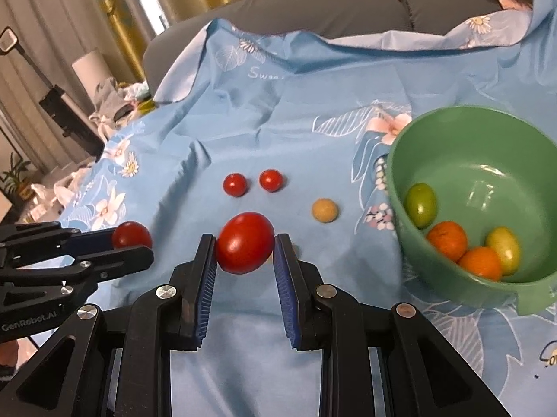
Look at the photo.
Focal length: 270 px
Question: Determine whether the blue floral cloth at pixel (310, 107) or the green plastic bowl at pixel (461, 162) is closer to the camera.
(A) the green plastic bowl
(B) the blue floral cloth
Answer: (A)

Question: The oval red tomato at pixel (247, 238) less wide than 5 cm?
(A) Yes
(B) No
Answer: (A)

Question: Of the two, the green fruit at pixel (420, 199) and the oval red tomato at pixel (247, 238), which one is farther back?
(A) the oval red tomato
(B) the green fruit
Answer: (B)

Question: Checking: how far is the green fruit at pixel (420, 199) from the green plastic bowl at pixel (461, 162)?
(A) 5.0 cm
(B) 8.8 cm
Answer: (B)

